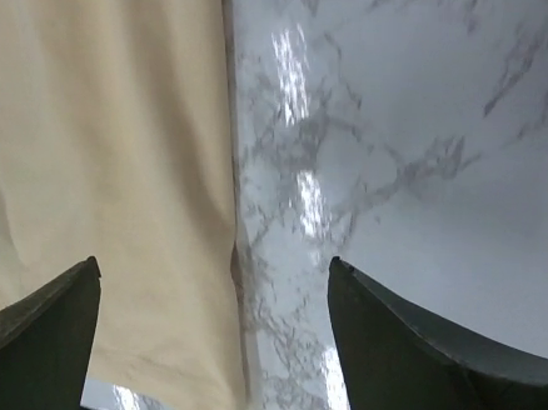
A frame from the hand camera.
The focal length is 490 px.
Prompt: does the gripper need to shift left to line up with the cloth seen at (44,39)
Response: yes

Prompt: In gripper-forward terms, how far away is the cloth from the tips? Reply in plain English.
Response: That'd be 118 mm.

